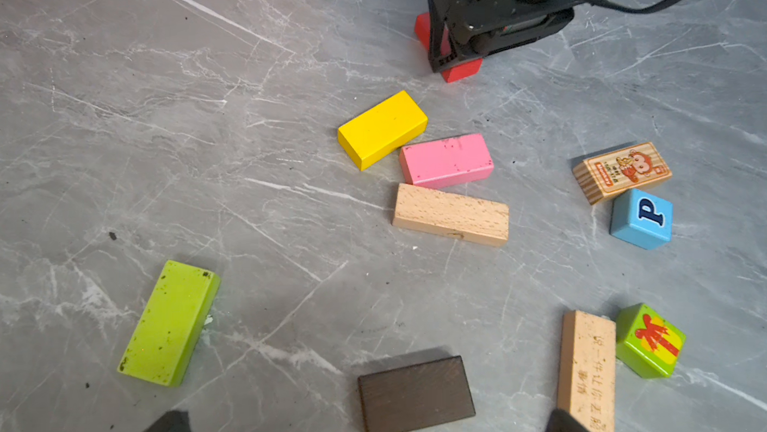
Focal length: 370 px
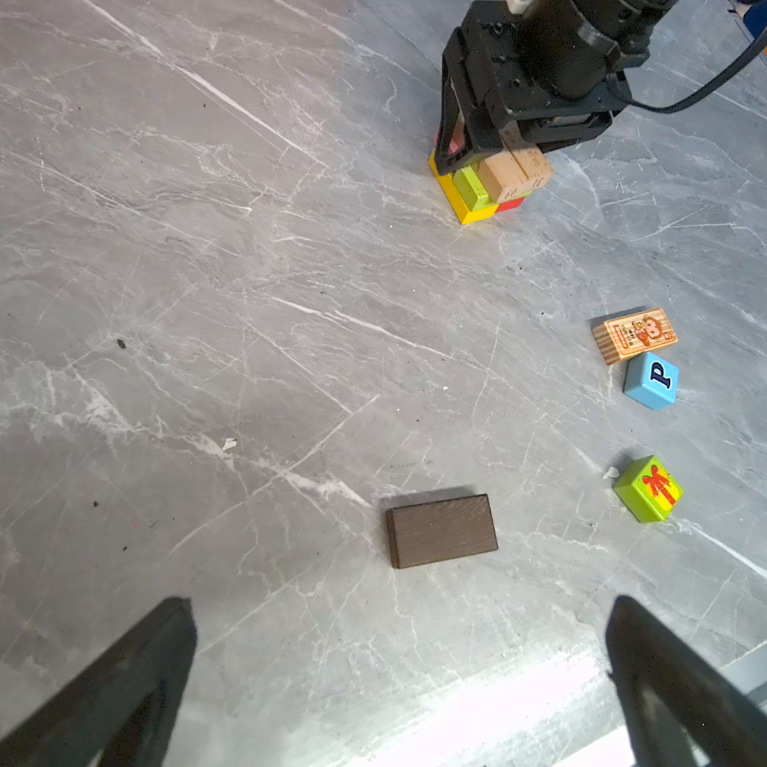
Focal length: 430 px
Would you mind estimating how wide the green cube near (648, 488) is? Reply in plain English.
The physical width of the green cube near (648, 488) comes out to 3.4 centimeters.
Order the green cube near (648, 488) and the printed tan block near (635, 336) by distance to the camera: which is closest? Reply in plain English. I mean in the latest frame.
Of the two, the green cube near (648, 488) and the printed tan block near (635, 336), the one nearest the camera is the green cube.
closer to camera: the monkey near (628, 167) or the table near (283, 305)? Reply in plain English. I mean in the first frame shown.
The monkey near (628, 167) and the table near (283, 305) differ in depth, and the closer of them is the table.
